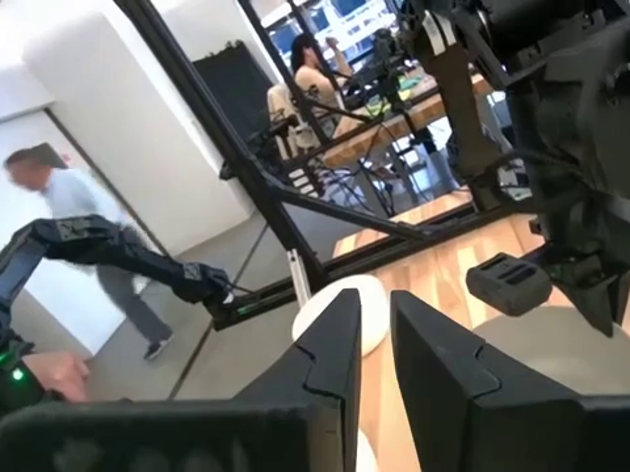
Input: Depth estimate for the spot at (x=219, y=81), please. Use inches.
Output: Looks like 180.2 in.
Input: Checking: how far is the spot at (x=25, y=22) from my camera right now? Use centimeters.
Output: It's about 413.5 cm away.
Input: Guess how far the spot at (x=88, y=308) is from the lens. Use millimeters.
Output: 3919 mm, roughly.
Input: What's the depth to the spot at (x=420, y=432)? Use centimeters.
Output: 8.2 cm, roughly.
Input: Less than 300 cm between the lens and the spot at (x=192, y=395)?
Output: Yes
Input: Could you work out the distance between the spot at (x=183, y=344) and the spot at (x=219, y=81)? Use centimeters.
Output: Roughly 279.9 cm in a straight line.
